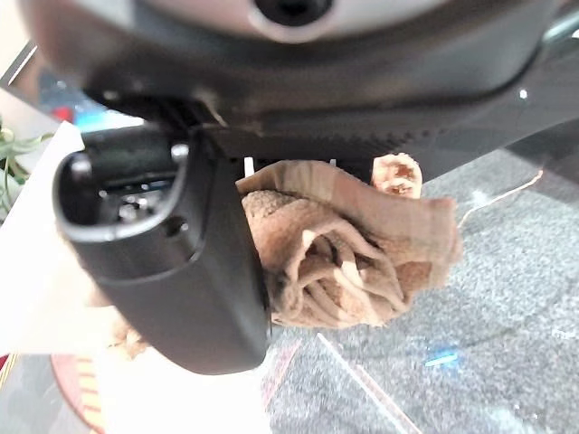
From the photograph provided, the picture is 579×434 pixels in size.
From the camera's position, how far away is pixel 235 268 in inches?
2.73

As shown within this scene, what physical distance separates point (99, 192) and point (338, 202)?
6.6cm

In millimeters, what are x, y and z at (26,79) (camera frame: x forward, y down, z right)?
(1010, -548, -981)

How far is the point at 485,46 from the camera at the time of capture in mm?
44

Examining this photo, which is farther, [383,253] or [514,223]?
[514,223]

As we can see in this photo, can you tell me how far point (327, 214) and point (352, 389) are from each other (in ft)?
1.509

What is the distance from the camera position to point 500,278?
40.5 cm

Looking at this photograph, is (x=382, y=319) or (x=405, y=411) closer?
(x=382, y=319)

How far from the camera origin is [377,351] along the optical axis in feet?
1.484

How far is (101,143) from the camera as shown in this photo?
56 mm

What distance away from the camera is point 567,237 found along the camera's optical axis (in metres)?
0.382

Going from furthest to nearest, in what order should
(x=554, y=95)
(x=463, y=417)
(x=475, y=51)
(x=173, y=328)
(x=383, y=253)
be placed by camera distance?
(x=463, y=417), (x=554, y=95), (x=383, y=253), (x=173, y=328), (x=475, y=51)

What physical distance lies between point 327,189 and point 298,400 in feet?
1.669

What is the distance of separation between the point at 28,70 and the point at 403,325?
4.870 ft

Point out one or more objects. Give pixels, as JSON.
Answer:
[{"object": "cloth", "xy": [348, 253]}]

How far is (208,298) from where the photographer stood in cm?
6.4

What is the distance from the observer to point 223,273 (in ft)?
0.210

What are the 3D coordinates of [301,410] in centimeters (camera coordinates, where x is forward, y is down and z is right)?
(47.7, 32.2, 2.3)
